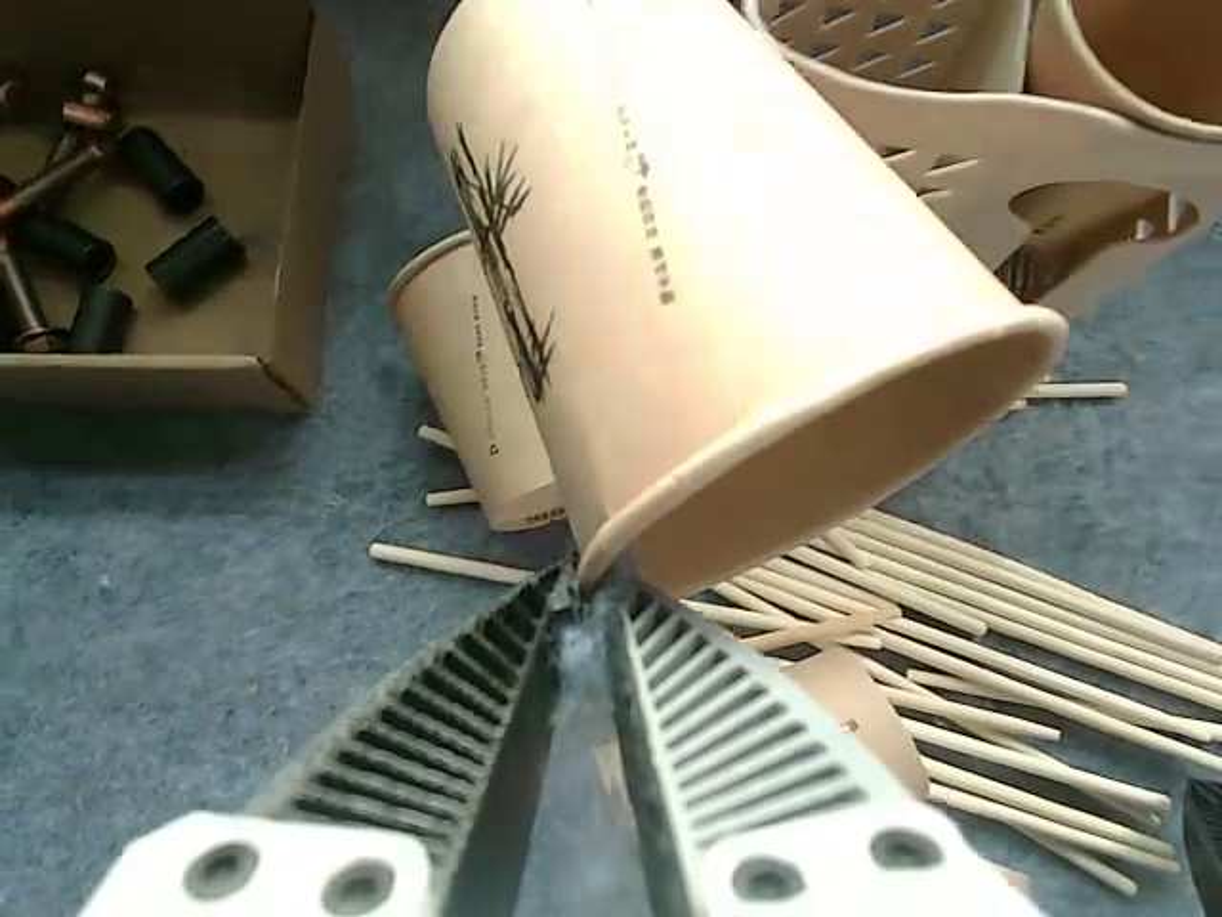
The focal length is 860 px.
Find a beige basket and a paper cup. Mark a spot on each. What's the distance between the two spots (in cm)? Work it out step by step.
Beige basket: at (969, 151), depth ≈ 22.0 cm
Paper cup: at (443, 306), depth ≈ 28.4 cm
Gap across the image ≈ 14.9 cm
Depth gap = 28.4 − 22.0 = 6.4 cm
Distance = √(gap across the image² + depth gap²) = √(14.9² + 6.4²) = 16.2 cm
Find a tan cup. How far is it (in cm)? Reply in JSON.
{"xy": [757, 339], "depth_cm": 10.3}
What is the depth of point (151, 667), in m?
0.32
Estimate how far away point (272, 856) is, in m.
0.07
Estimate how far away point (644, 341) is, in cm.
11.1
